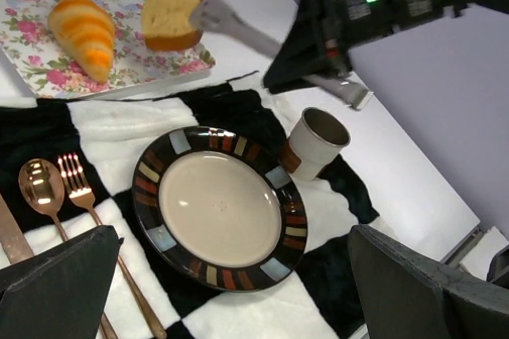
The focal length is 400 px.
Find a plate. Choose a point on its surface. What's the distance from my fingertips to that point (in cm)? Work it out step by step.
Where the fingertips would meet: at (231, 233), depth ≈ 14.9 cm
Plate: at (220, 209), depth ≈ 47.3 cm
Forward = object depth - fingertip depth = 47.3 - 14.9 = 32.4 cm
Right of the fingertips ≈ -2.6 cm
Down from the fingertips ≈ 0.7 cm
Straight-line distance = √(forward² + right² + down²) = √(32.4² + (-2.6)² + 0.7²) = 32.5 cm
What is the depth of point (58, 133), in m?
0.426
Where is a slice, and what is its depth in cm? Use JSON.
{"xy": [170, 2], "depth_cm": 50.3}
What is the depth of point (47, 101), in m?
0.439
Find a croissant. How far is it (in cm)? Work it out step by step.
Location: (81, 25)
Opposite edges: (57, 3), (113, 59)
Span in the image = √((113 - 57)² + (59 - 3)²) = 79 px
Physical span ≈ 9.9 cm
Depth = focal length × physical span / span in the image = 400 × 9.9 / 79 = 50.1 cm
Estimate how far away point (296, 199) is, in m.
0.520
